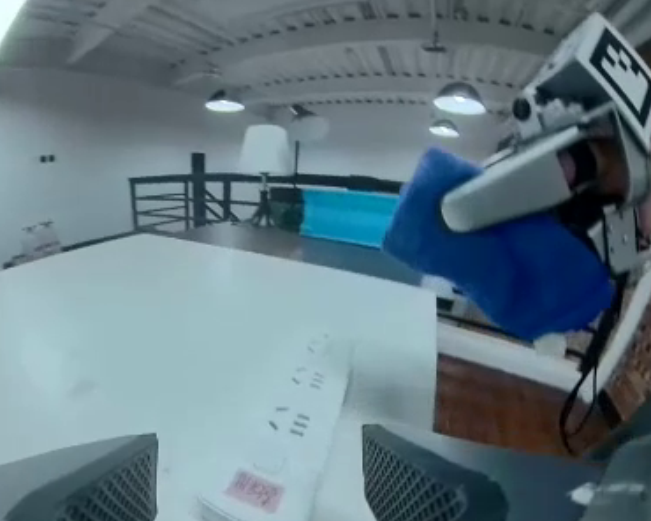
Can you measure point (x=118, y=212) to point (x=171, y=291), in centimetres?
390.1 centimetres.
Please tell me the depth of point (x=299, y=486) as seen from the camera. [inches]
4.4 inches.
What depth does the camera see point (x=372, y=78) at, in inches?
165.7 inches.
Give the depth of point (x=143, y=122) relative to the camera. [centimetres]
316.8 centimetres.
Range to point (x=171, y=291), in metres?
0.349 metres.
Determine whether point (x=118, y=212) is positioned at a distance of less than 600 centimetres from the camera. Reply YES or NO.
YES.
